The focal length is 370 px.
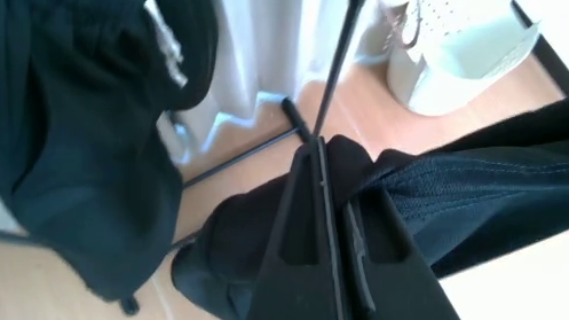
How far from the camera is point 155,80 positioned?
0.437m

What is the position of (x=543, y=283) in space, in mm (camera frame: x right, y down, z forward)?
(885, 424, 1229)

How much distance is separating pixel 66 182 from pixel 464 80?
1.088 m

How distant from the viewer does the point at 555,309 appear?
120.5 cm

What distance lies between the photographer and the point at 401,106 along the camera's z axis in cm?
141.4

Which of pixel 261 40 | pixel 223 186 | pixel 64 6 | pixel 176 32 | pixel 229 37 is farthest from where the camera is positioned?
pixel 223 186

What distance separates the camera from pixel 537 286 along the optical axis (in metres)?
1.226

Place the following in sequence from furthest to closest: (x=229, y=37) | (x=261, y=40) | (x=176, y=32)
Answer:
1. (x=261, y=40)
2. (x=229, y=37)
3. (x=176, y=32)

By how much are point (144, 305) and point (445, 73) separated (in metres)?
1.155

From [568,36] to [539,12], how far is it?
14.3cm

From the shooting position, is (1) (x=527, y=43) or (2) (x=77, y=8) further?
(1) (x=527, y=43)

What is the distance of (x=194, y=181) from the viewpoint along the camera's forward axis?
50.81 inches

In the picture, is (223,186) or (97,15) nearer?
(97,15)

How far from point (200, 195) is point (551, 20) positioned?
1449mm

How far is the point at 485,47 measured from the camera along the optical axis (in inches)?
51.62

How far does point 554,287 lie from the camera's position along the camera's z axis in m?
1.226

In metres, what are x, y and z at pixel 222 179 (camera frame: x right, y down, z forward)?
(-0.213, 0.067, 1.306)

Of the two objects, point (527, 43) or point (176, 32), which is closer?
point (176, 32)

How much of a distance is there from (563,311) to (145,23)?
1.498m

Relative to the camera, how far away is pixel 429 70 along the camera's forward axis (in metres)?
1.103

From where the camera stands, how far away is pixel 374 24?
1.270 meters

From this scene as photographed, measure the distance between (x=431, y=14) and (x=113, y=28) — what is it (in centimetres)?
129.1

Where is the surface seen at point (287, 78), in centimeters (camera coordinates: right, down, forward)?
(1.1, -26.5, 123.4)
